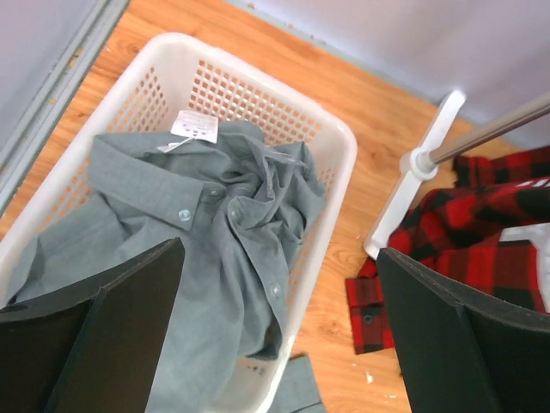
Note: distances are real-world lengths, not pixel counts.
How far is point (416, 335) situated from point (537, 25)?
56.9 centimetres

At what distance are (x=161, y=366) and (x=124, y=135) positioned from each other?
0.212 metres

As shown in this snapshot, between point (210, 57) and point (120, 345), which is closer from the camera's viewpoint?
point (120, 345)

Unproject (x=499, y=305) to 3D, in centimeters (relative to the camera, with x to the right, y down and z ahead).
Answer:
(5.5, 2.4, 8.3)

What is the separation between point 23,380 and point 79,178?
297mm

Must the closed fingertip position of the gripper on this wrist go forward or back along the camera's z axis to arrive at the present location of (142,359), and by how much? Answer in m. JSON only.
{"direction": "back", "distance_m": 0.041}

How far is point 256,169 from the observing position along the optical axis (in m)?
0.370

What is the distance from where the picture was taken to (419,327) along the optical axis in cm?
10.3

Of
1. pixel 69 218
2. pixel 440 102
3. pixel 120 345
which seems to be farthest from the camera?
pixel 440 102

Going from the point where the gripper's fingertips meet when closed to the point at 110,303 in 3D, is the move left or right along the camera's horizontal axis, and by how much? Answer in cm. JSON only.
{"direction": "left", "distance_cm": 4.4}

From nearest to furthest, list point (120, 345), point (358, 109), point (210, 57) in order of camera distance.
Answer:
point (120, 345)
point (210, 57)
point (358, 109)

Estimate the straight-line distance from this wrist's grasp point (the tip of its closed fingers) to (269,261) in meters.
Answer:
0.174

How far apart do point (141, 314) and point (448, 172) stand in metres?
0.593

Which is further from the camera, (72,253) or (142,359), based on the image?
(72,253)

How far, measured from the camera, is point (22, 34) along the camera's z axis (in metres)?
0.378

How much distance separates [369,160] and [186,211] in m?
0.330

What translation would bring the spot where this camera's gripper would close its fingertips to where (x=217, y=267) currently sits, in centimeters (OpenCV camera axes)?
(-5.4, 3.2, 14.3)

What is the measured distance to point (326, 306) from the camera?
453mm

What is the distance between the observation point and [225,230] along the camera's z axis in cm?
29.7

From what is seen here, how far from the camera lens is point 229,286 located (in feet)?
0.915

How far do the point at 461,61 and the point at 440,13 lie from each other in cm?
10.2

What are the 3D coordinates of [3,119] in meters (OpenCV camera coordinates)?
(-0.327, -0.107, 0.391)

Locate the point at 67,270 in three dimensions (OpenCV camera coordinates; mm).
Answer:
(-181, 52, 282)

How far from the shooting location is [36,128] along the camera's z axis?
416 millimetres

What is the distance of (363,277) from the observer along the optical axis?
1.536 ft

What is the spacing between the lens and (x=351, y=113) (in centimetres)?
55.4

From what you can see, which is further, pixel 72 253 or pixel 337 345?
pixel 337 345
